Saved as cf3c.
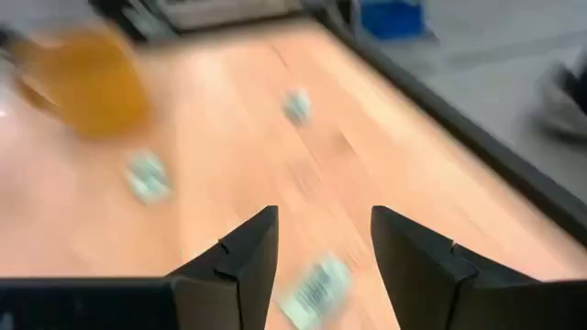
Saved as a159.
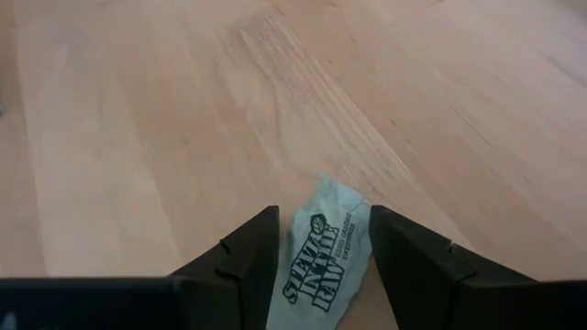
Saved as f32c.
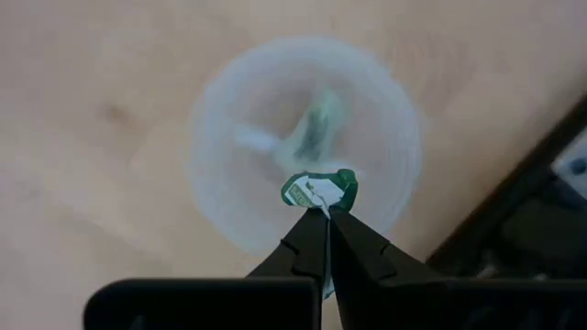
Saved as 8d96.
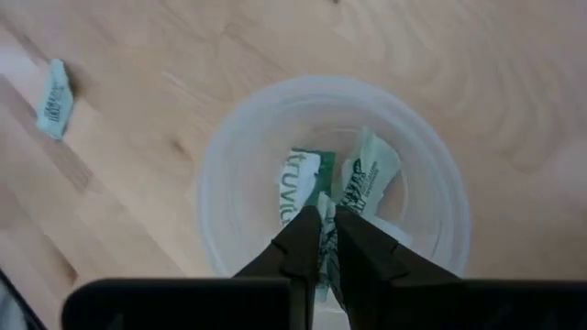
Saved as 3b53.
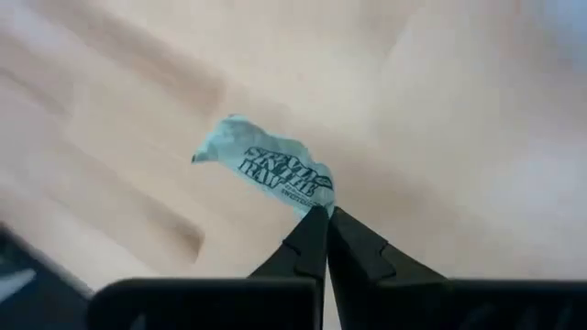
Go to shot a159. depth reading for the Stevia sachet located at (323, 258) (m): 0.103
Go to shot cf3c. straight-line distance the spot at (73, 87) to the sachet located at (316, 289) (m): 0.301
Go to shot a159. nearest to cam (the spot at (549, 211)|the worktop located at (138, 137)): spot at (549, 211)
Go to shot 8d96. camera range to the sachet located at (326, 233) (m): 0.098
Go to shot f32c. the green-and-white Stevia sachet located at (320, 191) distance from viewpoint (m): 0.108
